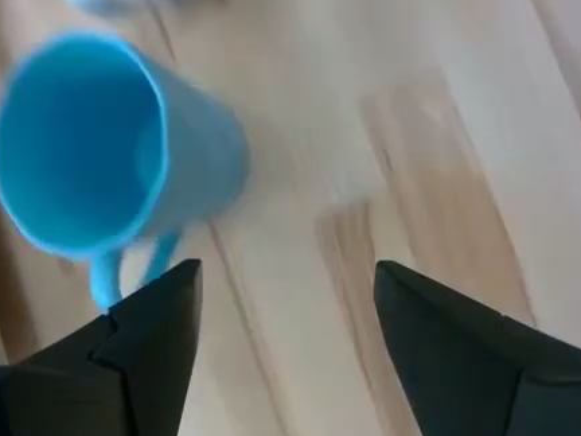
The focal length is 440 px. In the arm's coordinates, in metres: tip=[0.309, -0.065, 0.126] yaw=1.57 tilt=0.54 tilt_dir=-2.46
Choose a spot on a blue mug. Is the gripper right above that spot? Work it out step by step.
Blue mug: at (105, 158)
Spot straight below the gripper: (355, 251)
Gap right in the image ~ -0.125 m
Gap up in the image ~ 0.051 m
Image right, in the arm's axes = (cos(yaw), sin(yaw)) = (cos(1.57), sin(1.57)) = (0.001, 1.000)
Image up, in the arm's axes = (-sin(yaw), cos(yaw)) = (-1.000, 0.001)
Move = gap right * image right + gap up * image up = -0.125 * (0.001, 1.000) + 0.051 * (-1.000, 0.001) = (-0.051, -0.125) m
New position = tip + move = (0.309, -0.065) + (-0.051, -0.125) = (0.258, -0.190) m
Distance to move = sqrt((-0.051)**2 + (-0.125)**2) = 0.135 m
Lined up (within 0.02 m)? 0.135 >= 0.02, so no
